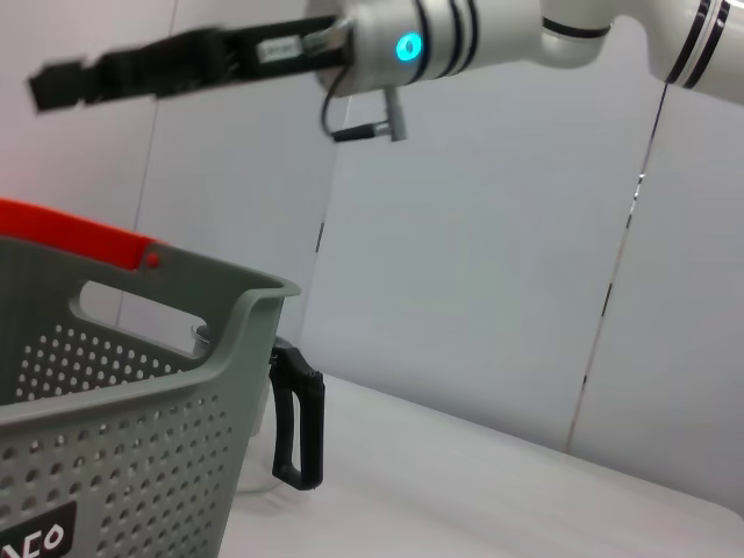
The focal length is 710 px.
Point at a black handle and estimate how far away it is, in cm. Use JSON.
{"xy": [293, 377], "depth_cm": 54.4}
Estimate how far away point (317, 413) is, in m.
0.55
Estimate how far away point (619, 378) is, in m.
0.87
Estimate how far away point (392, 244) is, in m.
0.96
